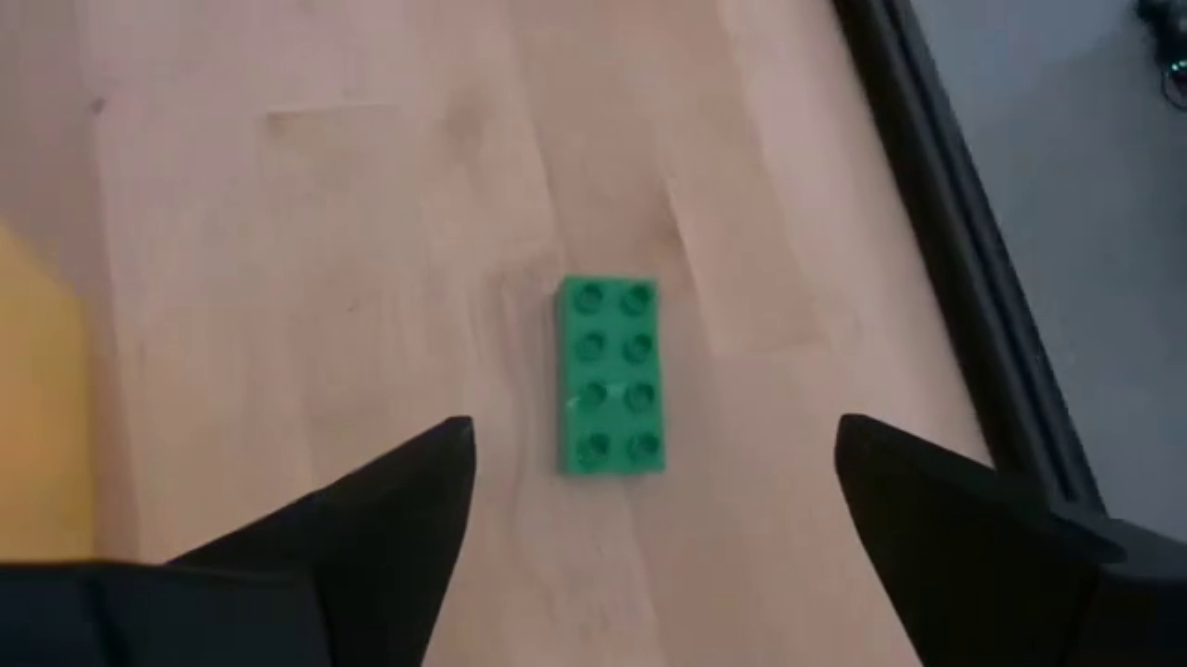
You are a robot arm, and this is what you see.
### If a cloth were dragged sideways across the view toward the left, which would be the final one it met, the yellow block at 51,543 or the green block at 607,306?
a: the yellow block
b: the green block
a

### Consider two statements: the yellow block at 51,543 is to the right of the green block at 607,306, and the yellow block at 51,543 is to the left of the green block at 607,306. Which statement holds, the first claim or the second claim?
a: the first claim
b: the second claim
b

